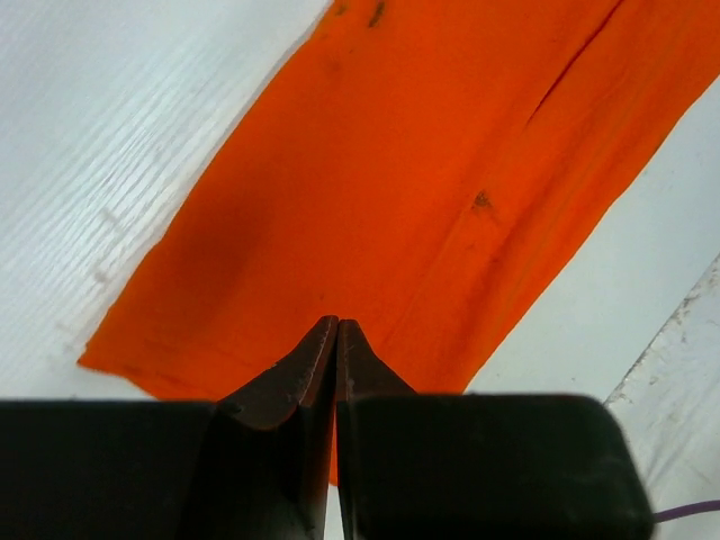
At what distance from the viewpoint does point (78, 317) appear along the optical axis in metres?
0.21

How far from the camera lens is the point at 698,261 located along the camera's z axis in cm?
32.8

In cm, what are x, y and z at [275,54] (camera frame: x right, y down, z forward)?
(-3.8, -10.7, 20.9)

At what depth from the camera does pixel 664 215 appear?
1.009 ft

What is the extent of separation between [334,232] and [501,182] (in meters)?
0.10

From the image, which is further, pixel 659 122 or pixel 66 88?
pixel 659 122

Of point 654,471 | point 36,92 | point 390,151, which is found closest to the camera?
point 36,92

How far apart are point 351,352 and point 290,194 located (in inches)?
5.25

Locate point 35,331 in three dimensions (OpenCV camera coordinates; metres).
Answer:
(-0.151, 0.026, 0.205)

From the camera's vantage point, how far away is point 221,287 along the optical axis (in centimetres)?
22.1

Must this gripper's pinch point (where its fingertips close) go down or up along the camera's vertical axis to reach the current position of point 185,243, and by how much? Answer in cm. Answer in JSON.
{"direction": "up", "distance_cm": 3.3}

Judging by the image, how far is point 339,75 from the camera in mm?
215

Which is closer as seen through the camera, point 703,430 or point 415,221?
point 415,221

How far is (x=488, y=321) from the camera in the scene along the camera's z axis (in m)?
0.27

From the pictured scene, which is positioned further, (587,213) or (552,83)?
(587,213)

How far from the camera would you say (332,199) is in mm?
230

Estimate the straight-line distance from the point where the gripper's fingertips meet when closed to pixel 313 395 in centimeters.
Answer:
6.7

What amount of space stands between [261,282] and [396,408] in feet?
0.66

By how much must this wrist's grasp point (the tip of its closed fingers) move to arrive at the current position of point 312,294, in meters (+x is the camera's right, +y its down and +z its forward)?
(-0.018, -0.008, 0.088)

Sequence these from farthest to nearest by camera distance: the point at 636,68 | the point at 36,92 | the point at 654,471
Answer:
the point at 654,471
the point at 636,68
the point at 36,92

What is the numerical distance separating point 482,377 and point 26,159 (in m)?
0.28

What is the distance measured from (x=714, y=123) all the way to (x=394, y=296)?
0.858ft

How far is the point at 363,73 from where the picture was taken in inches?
8.62

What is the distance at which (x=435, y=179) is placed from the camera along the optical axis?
24.5 centimetres

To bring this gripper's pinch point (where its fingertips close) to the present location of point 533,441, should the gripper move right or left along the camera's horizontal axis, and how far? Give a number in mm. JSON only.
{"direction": "right", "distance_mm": 19}

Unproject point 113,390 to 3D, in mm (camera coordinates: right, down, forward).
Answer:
(-123, 58, 222)

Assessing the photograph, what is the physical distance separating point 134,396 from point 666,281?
364 millimetres
